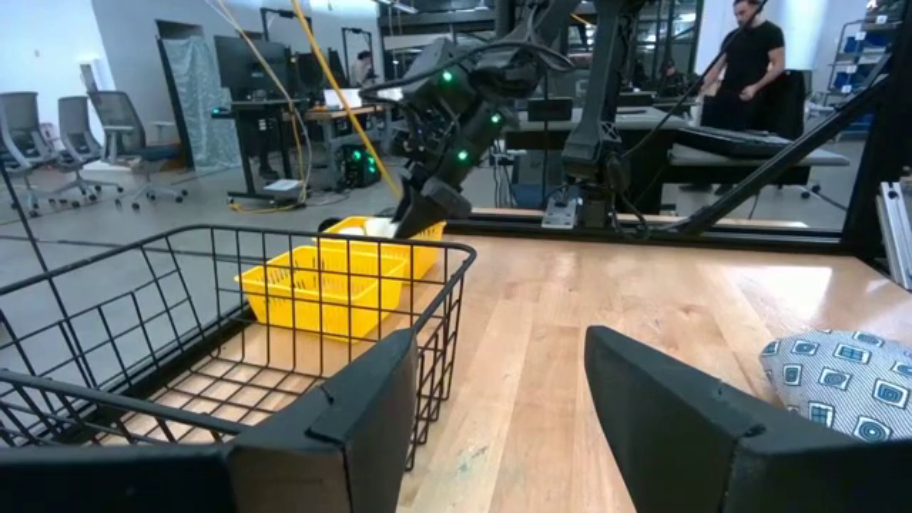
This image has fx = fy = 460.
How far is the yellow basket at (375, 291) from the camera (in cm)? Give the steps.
Actual size ≈ 17.4 cm
Opposite edges: (236, 281), (399, 300)
Size in pixels = √((399 − 236)² + (300 − 281)²) = 164 px
Depth = focal length × actual size / size in pixels = 460 × 17.4 / 164 = 48.8 cm
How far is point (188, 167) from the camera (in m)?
5.319
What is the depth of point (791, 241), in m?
0.686
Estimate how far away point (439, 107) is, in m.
0.519
